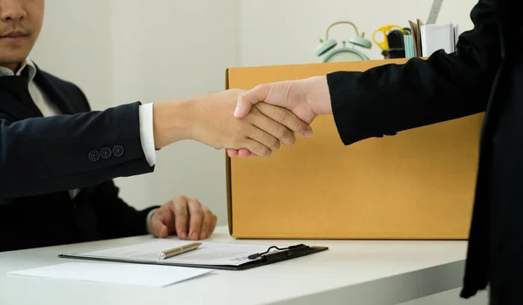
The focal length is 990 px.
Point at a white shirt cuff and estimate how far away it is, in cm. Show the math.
Position in the image: (147, 132)
Edge pixels: (144, 104), (151, 166)
Size in pixels = √((151 - 144)² + (166 - 104)²) = 62 px
Real size ≈ 7.9 cm
Distance = focal length × real size / size in pixels = 990 × 7.9 / 62 = 126.1 cm
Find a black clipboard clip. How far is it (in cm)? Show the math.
Position in the image: (282, 253)
Edge pixels: (247, 257), (314, 248)
Size in pixels = √((314 - 247)² + (257 - 248)²) = 68 px
Real size ≈ 8.0 cm
Distance = focal length × real size / size in pixels = 990 × 8.0 / 68 = 116.5 cm
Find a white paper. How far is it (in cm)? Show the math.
Position in the image: (186, 258)
Edge pixels: (75, 253), (263, 251)
Size in pixels = √((263 - 75)² + (253 - 251)²) = 188 px
Real size ≈ 23.2 cm
Distance = focal length × real size / size in pixels = 990 × 23.2 / 188 = 122.2 cm
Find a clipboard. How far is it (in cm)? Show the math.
Position in the image: (207, 249)
Edge pixels: (60, 254), (327, 249)
Size in pixels = √((327 - 60)² + (254 - 249)²) = 267 px
Real size ≈ 31.7 cm
Distance = focal length × real size / size in pixels = 990 × 31.7 / 267 = 117.5 cm
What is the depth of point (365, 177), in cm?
133.4
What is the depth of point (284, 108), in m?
1.306
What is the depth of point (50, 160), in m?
1.242
